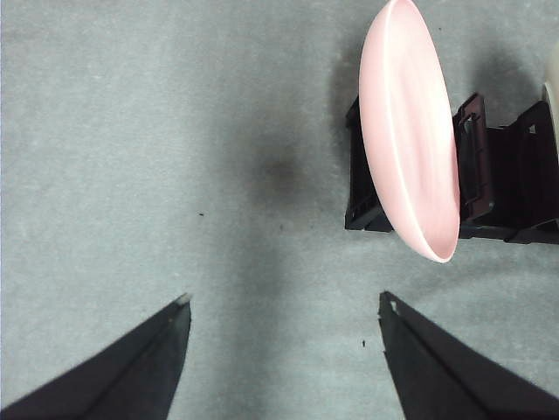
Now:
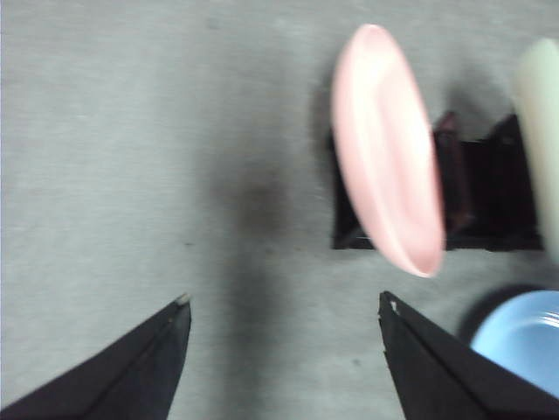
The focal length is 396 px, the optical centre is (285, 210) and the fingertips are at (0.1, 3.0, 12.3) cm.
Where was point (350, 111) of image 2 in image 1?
[377, 84]
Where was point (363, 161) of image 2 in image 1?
[388, 137]
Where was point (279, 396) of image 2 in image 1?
[285, 371]
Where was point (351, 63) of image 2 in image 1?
[380, 34]
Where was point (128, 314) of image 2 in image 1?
[140, 279]
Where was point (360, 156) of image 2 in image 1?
[385, 132]
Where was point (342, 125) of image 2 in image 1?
[368, 98]
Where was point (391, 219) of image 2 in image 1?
[411, 202]
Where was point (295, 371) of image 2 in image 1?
[302, 347]
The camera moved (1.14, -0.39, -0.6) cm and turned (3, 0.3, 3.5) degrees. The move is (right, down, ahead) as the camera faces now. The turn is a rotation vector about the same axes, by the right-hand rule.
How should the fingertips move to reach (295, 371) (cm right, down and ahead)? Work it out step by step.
Match in image 1: (302, 347)
Lens distortion: small
Corrected for the turn = (302, 347) rotated by (-3, -0.3, -3.5) degrees = (309, 369)
Parallax in x = 309 - 295 = 14 px
Pixels from centre = 309 - 285 = 24 px
Depth = (focal length * move right - pixels from centre * move ahead) / parallax = (396 * 1.14 - 24 * (-0.6)) / 14 = (451.44 - (-14.4)) / 14 = 465.84 / 14 = 33.3 cm
Right of the camera = (x - centre x) * depth / focal length = (295 - 285) * 33.3 / 396 = 0.8 cm
Down from the camera = (y - centre y) * depth / focal length = (371 - 210) * 33.3 / 396 = 13.5 cm
Offset = (right, down, depth) - fingertips = (0.8, 13.5, 33.3) - (0.1, 3.0, 12.3) = (0.7, 10.5, 21.0) cm
Between the fingers? no
